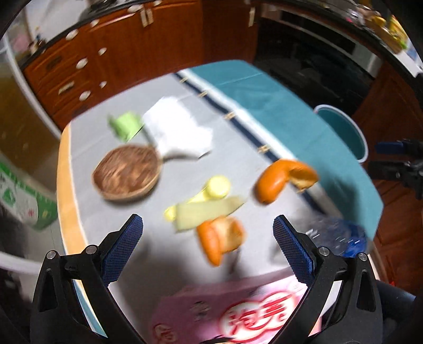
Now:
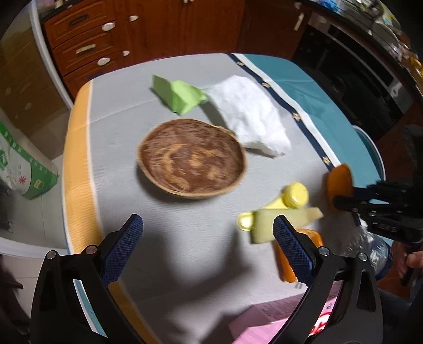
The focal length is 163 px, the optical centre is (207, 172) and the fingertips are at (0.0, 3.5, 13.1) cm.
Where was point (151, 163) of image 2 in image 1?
[104, 181]
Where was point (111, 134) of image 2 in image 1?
[85, 165]
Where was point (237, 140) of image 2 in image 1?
[156, 154]
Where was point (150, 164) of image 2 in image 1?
[103, 182]
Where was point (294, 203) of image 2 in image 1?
[213, 195]
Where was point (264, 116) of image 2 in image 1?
[178, 128]
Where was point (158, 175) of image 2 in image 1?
[108, 188]
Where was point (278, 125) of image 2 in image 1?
[195, 132]
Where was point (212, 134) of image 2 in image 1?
[143, 152]
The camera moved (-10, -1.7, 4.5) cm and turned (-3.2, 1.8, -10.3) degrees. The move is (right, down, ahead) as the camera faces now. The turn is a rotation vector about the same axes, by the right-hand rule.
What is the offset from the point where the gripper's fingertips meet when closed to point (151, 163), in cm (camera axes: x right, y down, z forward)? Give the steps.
Match in image 1: (104, 181)
Lens distortion: too large to triangulate
Estimated depth ~ 15.3 cm
Right of the camera ~ -5.4 cm
Down from the camera ~ -0.8 cm
From the fingertips = (right, down, depth) - fingertips = (-5.4, -0.8, 15.3) - (0.0, 3.5, 13.1) = (-5.4, -4.3, 2.2) cm
Between the fingers? no
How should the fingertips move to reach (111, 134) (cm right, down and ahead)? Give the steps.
Match in image 1: (85, 165)
Lens distortion: too large to triangulate
Estimated depth ~ 18.6 cm
Right of the camera ~ -12.7 cm
Down from the camera ~ -5.0 cm
From the fingertips = (right, down, depth) - fingertips = (-12.7, -5.0, 18.6) - (0.0, 3.5, 13.1) = (-12.7, -8.5, 5.5) cm
Between the fingers? no
